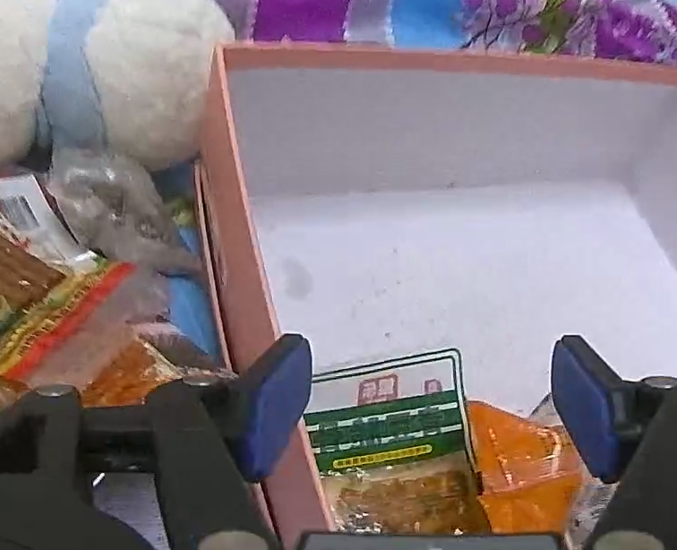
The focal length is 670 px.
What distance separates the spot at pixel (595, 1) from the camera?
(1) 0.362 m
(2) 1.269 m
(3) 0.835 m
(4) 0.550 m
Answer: (4)
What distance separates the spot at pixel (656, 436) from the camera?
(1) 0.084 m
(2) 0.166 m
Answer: (1)
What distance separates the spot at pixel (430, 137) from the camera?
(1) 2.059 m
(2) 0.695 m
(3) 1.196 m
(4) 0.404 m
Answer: (4)
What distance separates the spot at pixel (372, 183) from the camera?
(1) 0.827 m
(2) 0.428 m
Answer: (2)
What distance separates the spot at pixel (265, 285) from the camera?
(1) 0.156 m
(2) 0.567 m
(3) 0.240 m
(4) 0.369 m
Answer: (3)
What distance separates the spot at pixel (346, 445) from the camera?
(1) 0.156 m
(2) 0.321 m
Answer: (2)
